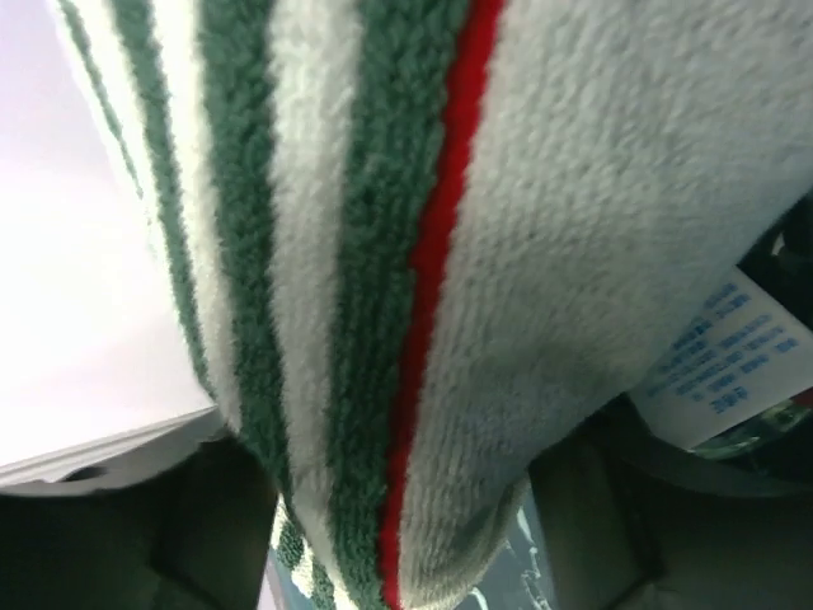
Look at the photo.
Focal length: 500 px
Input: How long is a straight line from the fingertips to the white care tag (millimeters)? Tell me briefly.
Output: Roughly 85 mm.
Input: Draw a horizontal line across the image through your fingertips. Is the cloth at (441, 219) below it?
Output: No.
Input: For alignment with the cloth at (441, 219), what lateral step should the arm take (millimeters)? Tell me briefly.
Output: Close to 5 mm to the right.
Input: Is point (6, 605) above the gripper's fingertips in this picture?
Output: No.
